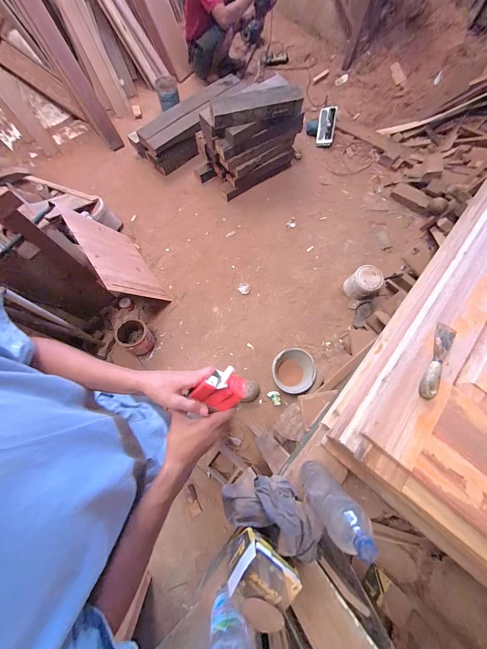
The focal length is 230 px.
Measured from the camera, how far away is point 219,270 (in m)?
1.710

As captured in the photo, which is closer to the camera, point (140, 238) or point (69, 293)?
point (69, 293)

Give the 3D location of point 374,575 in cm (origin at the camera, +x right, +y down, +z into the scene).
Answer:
(56.5, 108.7, 100.4)

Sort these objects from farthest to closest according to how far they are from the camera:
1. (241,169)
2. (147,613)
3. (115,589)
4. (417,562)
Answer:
(241,169), (147,613), (417,562), (115,589)

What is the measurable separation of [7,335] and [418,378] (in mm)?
744

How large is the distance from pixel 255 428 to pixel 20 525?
51.10 inches

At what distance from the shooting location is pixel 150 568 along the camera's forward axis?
1.264 meters

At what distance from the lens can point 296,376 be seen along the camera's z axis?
4.720 feet

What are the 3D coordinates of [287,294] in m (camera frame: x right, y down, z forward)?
(0.317, -0.215, 1.688)

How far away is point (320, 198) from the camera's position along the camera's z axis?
6.380 feet

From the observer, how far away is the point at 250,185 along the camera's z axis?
1892 mm

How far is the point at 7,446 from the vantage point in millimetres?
210

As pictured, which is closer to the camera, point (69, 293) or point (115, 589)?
point (115, 589)

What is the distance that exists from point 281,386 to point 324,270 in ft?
3.088

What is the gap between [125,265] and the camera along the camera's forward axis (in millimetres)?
1400

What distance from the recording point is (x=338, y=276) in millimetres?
1743

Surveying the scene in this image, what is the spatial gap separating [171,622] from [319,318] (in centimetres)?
186.9

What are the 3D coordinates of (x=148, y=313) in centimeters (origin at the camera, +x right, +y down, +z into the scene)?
(-65.0, -7.8, 158.6)

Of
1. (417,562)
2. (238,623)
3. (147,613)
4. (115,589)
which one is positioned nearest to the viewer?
(115,589)

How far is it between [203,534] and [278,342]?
1.160 metres

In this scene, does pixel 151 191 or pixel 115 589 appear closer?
pixel 115 589

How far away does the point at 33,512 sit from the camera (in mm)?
201

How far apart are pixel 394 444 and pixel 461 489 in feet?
0.485
